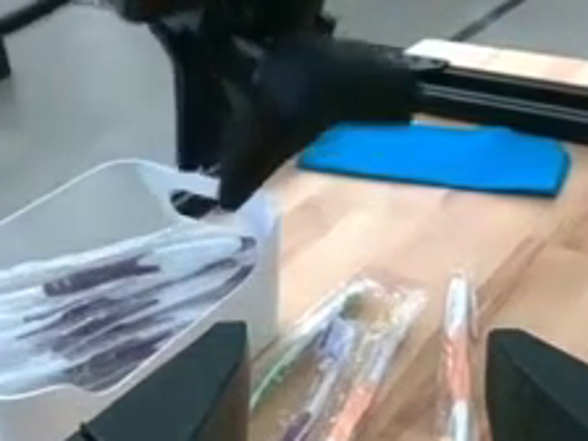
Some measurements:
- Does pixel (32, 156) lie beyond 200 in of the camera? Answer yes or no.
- no
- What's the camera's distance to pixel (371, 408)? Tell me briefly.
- From where the picture was taken, pixel (371, 408) is about 17.1 in away.
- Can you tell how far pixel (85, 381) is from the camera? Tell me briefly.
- From where the picture was taken, pixel (85, 381) is about 17.3 in away.
